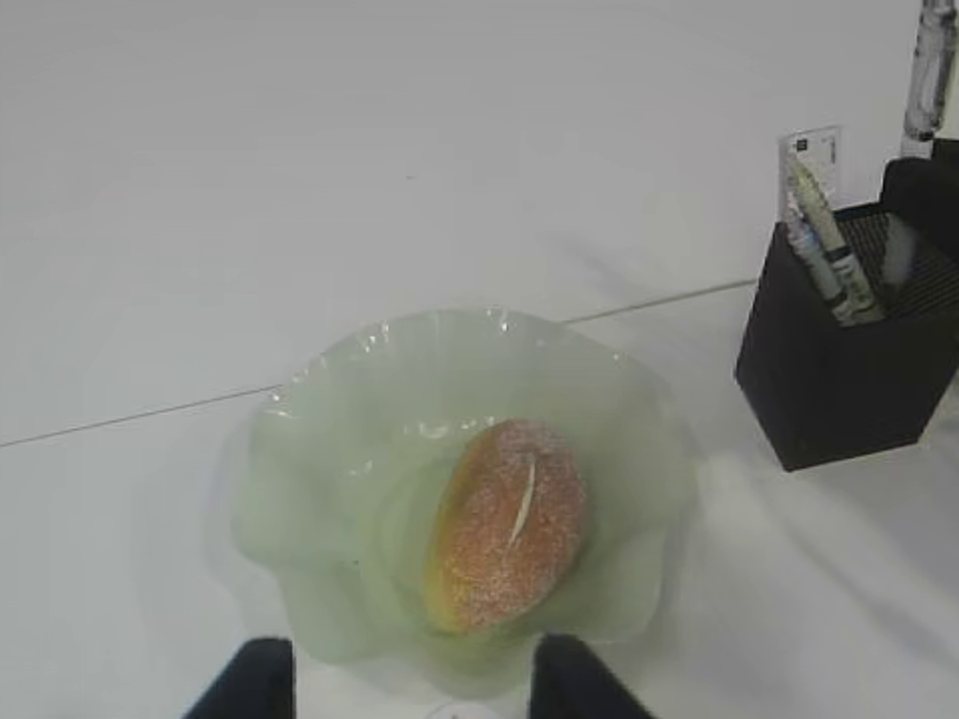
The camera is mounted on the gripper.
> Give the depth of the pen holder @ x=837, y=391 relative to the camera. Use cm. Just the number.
46.1
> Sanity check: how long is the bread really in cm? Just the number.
10.2
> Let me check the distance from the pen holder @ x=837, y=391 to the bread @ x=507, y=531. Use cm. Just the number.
17.0
